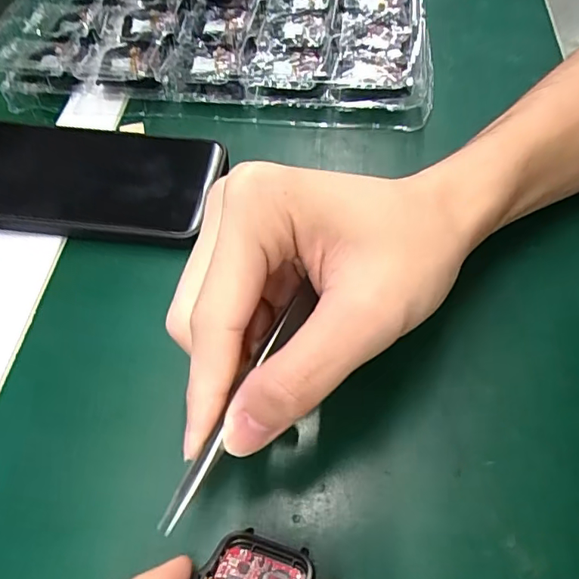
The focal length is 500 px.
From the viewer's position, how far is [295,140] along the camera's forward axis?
33.3cm

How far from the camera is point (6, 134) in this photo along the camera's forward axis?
31.2cm

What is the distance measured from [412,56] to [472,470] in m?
0.248

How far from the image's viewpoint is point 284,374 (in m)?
0.155

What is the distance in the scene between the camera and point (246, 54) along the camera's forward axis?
1.139 feet

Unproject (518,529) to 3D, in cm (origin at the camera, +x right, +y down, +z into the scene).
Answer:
(8.8, 9.2, 18.3)

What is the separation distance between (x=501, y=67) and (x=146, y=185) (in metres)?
0.262

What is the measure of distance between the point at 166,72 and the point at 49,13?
133 millimetres

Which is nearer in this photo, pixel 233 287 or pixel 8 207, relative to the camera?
pixel 233 287

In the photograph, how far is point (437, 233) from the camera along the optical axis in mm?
185

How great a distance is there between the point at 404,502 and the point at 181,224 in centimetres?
17.6

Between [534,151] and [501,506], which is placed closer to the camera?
[501,506]

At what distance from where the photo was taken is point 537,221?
267mm

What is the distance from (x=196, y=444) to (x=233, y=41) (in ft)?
0.953

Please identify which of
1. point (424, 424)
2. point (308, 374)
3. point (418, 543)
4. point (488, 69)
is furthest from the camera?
point (488, 69)

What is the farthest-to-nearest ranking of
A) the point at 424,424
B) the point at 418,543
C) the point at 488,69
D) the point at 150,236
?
the point at 488,69 > the point at 150,236 > the point at 424,424 > the point at 418,543

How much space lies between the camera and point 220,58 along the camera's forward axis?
350mm

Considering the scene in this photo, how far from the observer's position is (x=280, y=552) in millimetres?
177

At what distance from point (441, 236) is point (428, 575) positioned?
0.127 metres

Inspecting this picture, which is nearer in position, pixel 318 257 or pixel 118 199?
pixel 318 257

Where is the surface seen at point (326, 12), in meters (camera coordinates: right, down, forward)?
(0.027, -0.197, 0.378)

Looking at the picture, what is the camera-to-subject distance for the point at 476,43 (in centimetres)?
38.3

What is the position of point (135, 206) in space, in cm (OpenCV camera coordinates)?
(-8.4, -4.5, 28.2)
